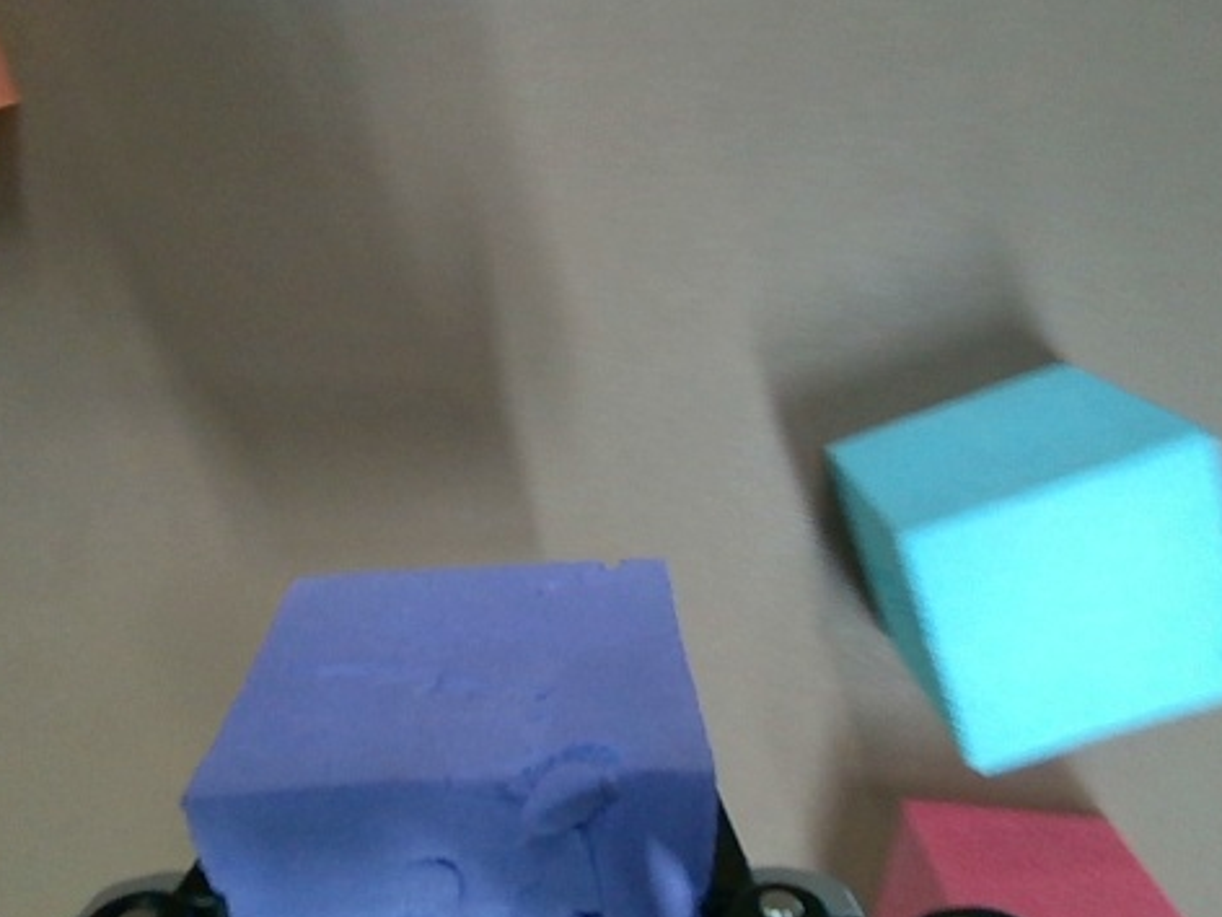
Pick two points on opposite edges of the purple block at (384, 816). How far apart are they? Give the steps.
Physical size: about 6.0 cm
Endpoints: (190, 822), (716, 806)
Apparent size = sqrt((716 - 190)^2 + (822 - 806)^2) = 526 px
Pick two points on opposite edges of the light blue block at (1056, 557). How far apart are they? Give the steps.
Physical size: about 8.2 cm
Endpoints: (1004, 383), (1110, 733)
Apparent size = sqrt((1110 - 1004)^2 + (733 - 383)^2) = 366 px
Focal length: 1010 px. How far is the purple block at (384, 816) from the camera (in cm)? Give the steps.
Depth = focal length * physical size / apparent size = 1010 * 6.0 / 526 = 11.5 cm
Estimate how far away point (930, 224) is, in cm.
23.4
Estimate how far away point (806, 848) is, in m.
0.29
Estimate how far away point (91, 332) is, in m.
0.24
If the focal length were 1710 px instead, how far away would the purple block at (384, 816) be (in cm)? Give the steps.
Depth = focal length * physical size / apparent size = 1710 * 6.0 / 526 = 19.5 cm
